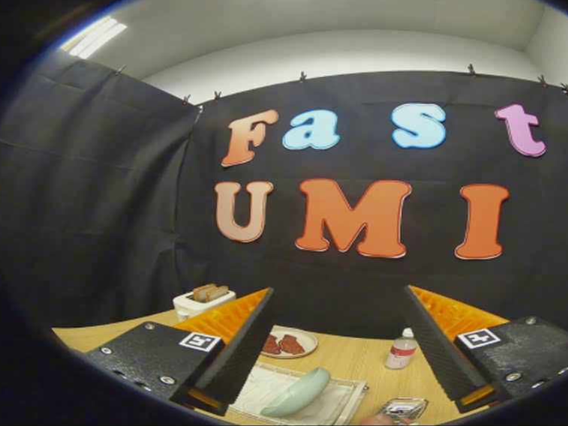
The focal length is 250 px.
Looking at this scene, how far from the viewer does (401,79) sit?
0.66m

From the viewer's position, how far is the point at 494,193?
512mm

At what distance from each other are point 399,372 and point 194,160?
1209 millimetres

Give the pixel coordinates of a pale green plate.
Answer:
(298, 393)

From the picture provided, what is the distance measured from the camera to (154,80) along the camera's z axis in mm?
1599

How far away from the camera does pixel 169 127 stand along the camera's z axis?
103.6 centimetres

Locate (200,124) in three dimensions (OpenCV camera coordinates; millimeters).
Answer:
(-432, -492, 1104)

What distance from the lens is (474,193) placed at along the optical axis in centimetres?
54.3

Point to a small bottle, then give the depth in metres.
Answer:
(401, 349), 0.479 metres

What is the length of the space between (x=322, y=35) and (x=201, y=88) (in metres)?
0.80

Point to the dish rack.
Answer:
(341, 399)

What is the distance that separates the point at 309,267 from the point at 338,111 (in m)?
0.61

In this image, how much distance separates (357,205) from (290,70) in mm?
874

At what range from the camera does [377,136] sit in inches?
27.29

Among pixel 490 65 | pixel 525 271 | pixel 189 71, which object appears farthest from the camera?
pixel 189 71

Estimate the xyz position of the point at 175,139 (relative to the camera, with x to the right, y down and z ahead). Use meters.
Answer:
(-0.540, -0.395, 1.067)

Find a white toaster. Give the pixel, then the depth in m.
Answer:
(202, 299), 0.739 m

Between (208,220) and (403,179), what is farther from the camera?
(208,220)

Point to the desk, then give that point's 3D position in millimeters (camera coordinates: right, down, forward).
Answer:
(356, 361), at (178, 492, 559)

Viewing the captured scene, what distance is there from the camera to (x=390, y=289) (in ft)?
2.12

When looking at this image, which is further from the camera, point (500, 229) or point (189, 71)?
point (189, 71)

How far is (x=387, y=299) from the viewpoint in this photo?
649mm
